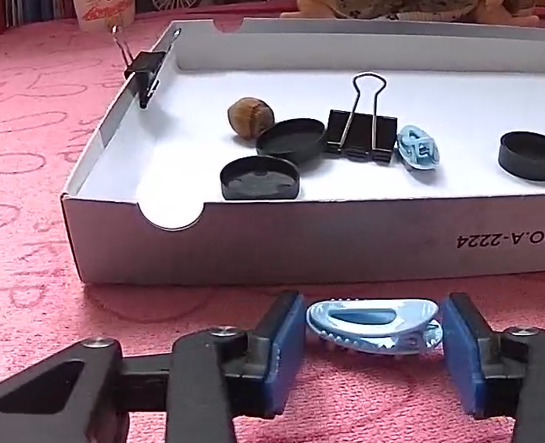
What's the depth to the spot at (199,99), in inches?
13.1 in.
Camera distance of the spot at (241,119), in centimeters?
27.8 cm.
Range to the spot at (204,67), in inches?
14.9 in.
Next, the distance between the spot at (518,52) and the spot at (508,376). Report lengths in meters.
0.338 m.
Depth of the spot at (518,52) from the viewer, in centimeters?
37.0 cm.
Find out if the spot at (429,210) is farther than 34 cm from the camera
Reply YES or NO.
NO.
